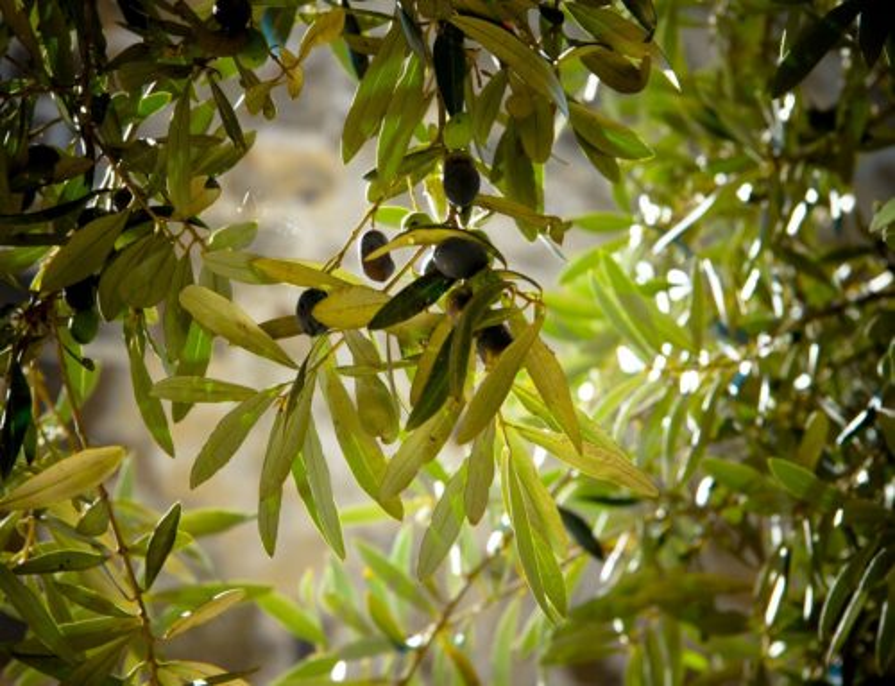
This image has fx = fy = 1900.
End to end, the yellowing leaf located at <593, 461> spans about 2.0 inches.
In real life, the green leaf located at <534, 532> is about 2.3 inches long.
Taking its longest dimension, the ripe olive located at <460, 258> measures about 0.7 inches.
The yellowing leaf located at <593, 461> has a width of 0.4 inches.
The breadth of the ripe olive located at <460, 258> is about 0.5 inches.
